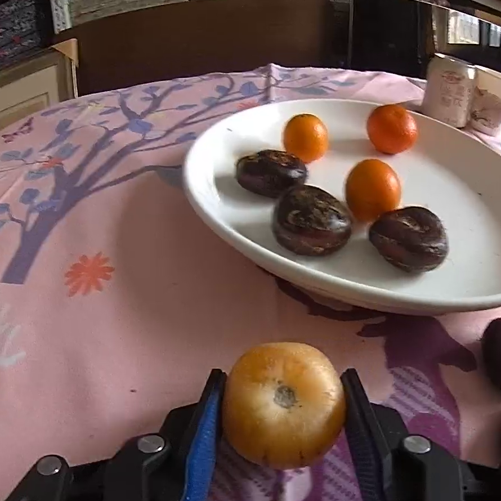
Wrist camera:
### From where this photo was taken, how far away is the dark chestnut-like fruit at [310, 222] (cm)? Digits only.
16.7

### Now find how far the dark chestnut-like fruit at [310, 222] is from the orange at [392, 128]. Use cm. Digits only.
15.1

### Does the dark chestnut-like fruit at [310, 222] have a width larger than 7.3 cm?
no

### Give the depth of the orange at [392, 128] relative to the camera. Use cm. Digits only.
25.1

